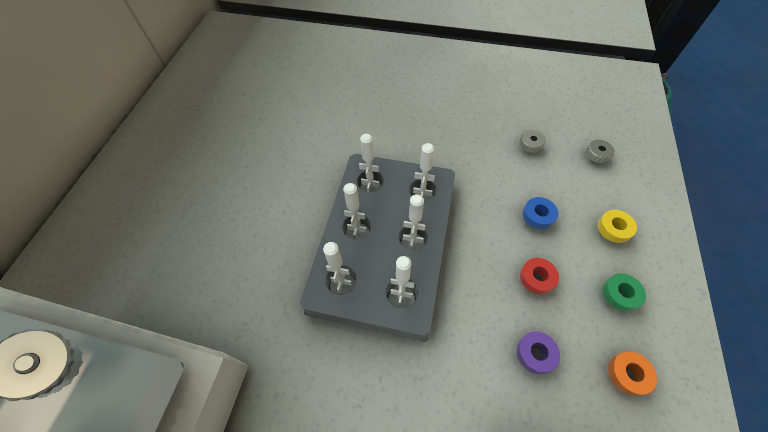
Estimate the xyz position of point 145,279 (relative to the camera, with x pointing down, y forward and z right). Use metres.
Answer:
(0.067, 0.394, -0.251)

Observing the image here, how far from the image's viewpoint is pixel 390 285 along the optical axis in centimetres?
36.7

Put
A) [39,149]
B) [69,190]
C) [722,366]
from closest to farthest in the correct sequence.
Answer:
1. [722,366]
2. [39,149]
3. [69,190]

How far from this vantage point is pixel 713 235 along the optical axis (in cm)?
129.1

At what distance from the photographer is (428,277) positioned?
0.363 meters

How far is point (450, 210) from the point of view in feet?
1.409

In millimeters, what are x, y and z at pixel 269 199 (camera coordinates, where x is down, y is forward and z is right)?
(-19, 442, -135)

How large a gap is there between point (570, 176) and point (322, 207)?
29.8cm

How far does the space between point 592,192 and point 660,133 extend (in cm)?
14.3

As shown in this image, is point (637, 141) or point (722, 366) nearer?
point (722, 366)

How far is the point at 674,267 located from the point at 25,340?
51.1 centimetres

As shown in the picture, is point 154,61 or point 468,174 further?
point 154,61

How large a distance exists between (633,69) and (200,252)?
0.631 metres

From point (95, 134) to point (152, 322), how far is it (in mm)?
281

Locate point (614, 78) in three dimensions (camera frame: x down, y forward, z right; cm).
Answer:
(-19.6, 53.6, 32.9)

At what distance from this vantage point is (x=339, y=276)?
34.8cm

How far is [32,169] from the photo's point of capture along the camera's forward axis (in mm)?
419

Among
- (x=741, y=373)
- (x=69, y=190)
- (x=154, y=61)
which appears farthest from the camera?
(x=741, y=373)

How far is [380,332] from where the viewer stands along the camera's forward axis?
36.2 cm

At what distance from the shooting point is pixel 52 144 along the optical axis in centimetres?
43.5

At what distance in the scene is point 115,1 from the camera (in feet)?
1.576

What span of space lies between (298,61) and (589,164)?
1.417ft

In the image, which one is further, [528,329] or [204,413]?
[528,329]
